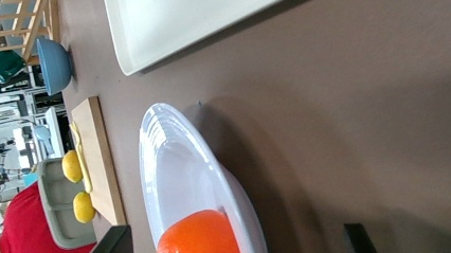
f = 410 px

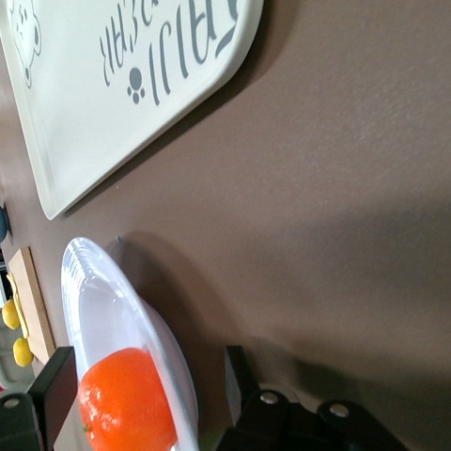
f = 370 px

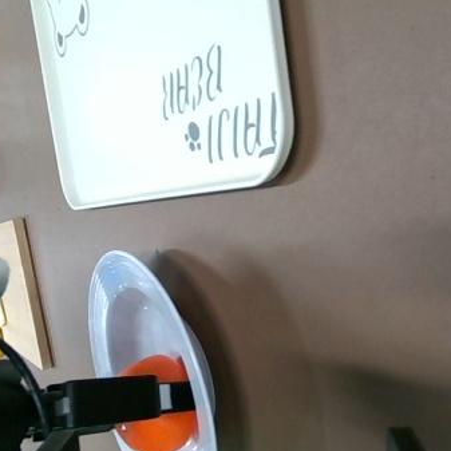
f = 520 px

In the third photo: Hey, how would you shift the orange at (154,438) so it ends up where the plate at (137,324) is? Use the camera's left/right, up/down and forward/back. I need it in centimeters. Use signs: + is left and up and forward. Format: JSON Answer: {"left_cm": 3.1, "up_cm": 7.2, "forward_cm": 7.5}
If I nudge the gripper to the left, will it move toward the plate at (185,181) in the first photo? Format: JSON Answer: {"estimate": true}
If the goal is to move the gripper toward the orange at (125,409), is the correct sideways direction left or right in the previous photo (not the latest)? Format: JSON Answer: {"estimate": "left"}
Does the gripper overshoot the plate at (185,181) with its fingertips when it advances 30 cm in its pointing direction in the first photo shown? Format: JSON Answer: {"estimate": true}
